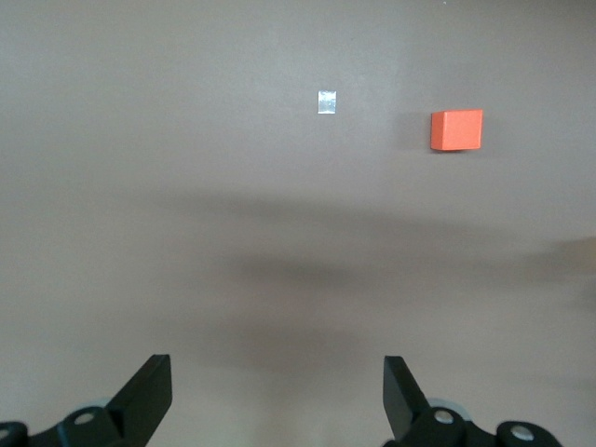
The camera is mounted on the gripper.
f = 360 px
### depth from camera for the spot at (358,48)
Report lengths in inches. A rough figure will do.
approximately 19in

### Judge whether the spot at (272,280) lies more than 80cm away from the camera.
no

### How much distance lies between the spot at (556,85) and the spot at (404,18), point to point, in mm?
approximately 227mm

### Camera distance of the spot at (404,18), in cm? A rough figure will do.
approximately 47cm

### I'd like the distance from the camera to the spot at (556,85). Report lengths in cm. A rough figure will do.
approximately 49cm

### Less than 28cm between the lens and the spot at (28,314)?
no

